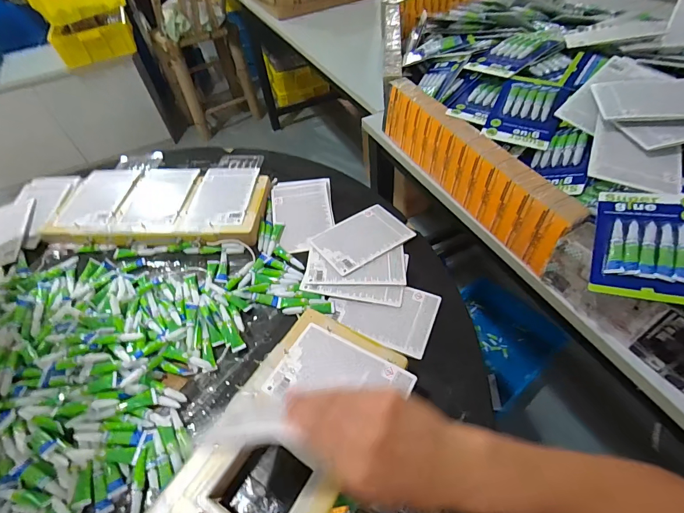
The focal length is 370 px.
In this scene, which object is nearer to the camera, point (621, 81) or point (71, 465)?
point (71, 465)

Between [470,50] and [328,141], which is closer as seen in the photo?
[470,50]

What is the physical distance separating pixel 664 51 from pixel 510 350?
0.973 meters

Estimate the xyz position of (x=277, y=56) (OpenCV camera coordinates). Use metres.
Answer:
(-0.411, -1.274, 2.334)

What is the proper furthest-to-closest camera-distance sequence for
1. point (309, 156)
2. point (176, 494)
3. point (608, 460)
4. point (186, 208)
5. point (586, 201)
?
point (309, 156), point (186, 208), point (586, 201), point (176, 494), point (608, 460)

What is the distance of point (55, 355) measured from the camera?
1.725 feet

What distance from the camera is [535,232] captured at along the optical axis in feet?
1.852

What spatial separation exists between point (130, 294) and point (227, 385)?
0.769 feet

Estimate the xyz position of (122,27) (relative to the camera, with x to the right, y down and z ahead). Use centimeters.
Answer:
(-111.8, -116.6, 186.0)

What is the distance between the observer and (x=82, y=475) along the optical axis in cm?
44.7

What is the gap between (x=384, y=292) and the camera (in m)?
0.594

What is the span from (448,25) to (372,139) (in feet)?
1.135

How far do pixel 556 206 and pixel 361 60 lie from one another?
970 mm

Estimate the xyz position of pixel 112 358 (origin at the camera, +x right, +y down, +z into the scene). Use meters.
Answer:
(-0.328, 0.146, 0.523)

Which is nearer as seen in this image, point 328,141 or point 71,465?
point 71,465

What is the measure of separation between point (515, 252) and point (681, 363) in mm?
252

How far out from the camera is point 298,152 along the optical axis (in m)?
2.131

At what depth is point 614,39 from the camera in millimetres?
710

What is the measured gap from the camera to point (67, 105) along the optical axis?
2042 mm

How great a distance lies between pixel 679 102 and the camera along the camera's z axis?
0.535 meters

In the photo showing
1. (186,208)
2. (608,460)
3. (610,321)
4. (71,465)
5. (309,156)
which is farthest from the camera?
(309,156)

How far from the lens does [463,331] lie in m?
0.546

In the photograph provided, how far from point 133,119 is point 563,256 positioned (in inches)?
96.80
